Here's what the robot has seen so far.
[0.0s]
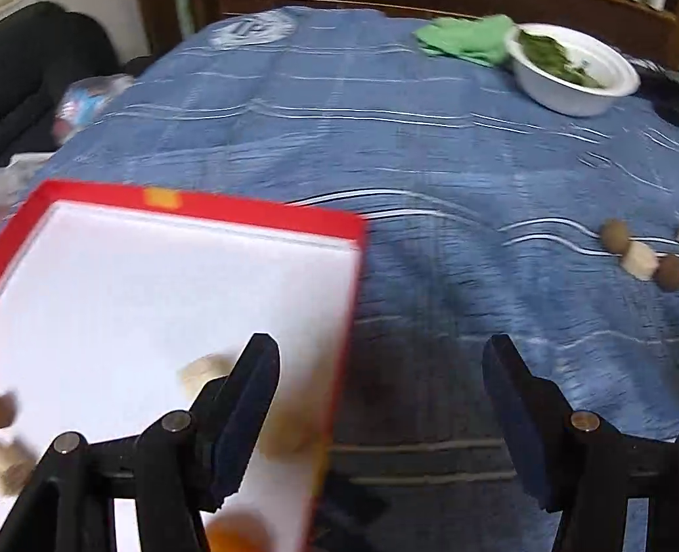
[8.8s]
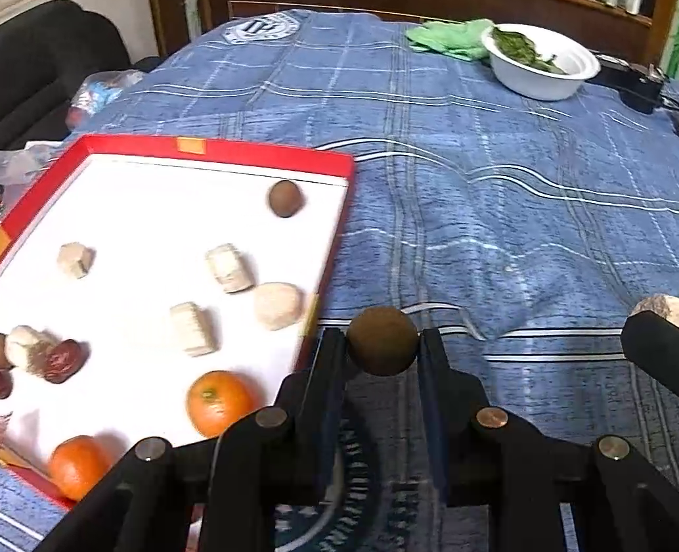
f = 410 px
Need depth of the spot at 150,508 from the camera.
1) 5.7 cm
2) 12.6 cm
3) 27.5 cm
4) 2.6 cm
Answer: 1) 5.7 cm
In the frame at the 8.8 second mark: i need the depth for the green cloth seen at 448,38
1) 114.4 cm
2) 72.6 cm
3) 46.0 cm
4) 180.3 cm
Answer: 3) 46.0 cm
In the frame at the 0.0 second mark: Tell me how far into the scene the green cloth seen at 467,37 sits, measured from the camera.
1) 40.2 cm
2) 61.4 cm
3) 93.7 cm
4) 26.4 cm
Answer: 1) 40.2 cm
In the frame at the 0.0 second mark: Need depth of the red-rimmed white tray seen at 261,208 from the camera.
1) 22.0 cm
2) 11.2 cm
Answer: 1) 22.0 cm
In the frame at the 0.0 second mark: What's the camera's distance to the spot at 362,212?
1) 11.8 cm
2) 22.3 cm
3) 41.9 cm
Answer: 2) 22.3 cm
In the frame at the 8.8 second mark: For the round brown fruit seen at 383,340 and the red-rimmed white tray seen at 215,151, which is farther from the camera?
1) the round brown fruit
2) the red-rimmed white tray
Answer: 2) the red-rimmed white tray
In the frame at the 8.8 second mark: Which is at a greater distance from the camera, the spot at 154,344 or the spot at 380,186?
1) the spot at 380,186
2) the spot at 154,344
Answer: 1) the spot at 380,186
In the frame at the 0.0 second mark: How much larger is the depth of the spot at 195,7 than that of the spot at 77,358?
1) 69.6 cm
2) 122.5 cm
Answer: 1) 69.6 cm
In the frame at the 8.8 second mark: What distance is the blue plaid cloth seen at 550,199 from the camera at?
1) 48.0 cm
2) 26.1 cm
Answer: 2) 26.1 cm
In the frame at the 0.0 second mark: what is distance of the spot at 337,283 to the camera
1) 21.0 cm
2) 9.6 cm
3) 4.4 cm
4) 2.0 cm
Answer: 1) 21.0 cm
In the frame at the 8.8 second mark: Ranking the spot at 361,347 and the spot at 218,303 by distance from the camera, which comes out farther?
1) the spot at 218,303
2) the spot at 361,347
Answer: 1) the spot at 218,303
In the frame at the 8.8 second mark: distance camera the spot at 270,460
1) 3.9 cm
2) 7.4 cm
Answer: 2) 7.4 cm
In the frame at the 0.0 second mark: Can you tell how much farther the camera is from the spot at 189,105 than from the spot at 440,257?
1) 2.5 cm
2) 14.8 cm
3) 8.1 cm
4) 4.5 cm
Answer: 2) 14.8 cm
